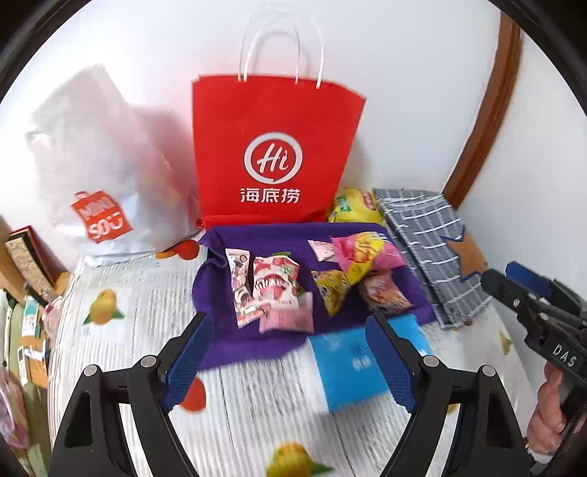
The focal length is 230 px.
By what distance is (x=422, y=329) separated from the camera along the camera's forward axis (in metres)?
0.32

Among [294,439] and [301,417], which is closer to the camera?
[294,439]

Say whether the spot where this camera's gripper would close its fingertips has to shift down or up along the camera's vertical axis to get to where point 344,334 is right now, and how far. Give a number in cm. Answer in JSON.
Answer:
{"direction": "down", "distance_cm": 5.5}

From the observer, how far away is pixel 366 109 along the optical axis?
360 millimetres

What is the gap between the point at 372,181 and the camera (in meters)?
0.51

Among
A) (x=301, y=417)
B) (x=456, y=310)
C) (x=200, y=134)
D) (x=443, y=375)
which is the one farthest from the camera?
(x=456, y=310)

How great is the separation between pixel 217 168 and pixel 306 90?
0.17 meters

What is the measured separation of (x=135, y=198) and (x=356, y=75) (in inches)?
16.52

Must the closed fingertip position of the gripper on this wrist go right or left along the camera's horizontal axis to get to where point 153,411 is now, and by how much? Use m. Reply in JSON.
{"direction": "left", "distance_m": 0.041}

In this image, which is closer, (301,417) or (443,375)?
(443,375)

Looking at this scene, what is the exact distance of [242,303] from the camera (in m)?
0.29

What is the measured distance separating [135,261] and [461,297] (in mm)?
604

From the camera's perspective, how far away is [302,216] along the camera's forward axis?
396 mm

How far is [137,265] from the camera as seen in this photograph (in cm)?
32.4

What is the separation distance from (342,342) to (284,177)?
0.808ft

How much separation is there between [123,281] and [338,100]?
1.389 ft

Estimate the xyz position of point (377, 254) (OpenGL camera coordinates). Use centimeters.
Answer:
(12.9, 0.1, -31.3)

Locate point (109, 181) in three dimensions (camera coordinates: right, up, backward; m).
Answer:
(-0.228, 0.093, -0.207)

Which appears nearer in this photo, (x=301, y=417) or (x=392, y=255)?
(x=301, y=417)

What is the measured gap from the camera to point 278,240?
0.39 metres

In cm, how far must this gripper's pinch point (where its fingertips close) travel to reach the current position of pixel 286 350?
15.4

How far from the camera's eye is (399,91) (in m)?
0.33

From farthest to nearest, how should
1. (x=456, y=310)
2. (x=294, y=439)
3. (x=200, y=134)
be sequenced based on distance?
(x=456, y=310) → (x=200, y=134) → (x=294, y=439)

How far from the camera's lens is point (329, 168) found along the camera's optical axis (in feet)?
1.08

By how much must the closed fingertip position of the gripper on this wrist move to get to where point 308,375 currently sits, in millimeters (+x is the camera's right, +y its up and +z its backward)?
(22, -103, -102)

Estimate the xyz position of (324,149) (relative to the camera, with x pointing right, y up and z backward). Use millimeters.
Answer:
(52, 155, -303)

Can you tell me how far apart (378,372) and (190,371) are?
20.5cm
